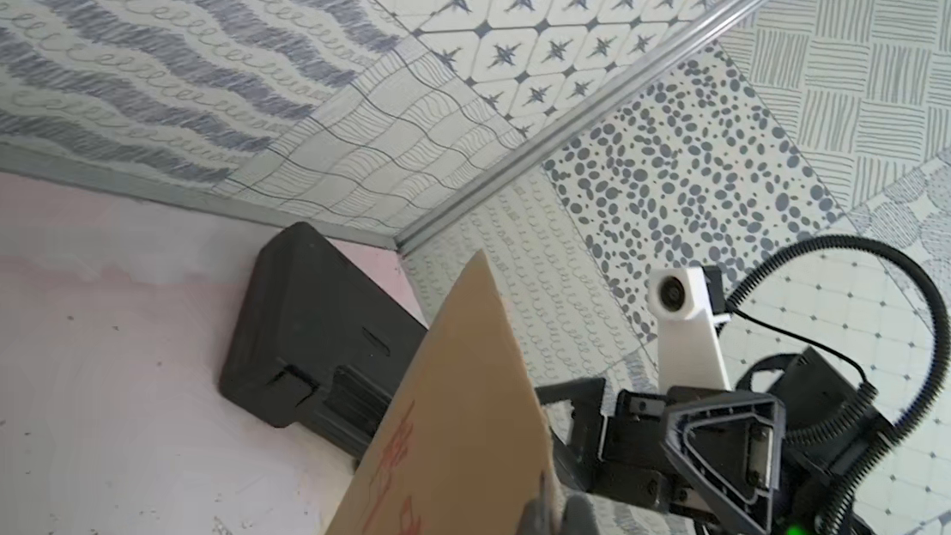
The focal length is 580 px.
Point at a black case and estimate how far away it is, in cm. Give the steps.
Pixel: (324, 339)
Edge pixels: (275, 426), (355, 266)
Size in pixels = √((355 - 275)² + (426 - 266)²) = 179 px
Real size ≈ 17.6 cm
Depth = focal length × real size / size in pixels = 580 × 17.6 / 179 = 57.0 cm
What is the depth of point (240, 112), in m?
0.54
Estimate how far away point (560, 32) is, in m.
0.73
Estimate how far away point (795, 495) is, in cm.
38.9
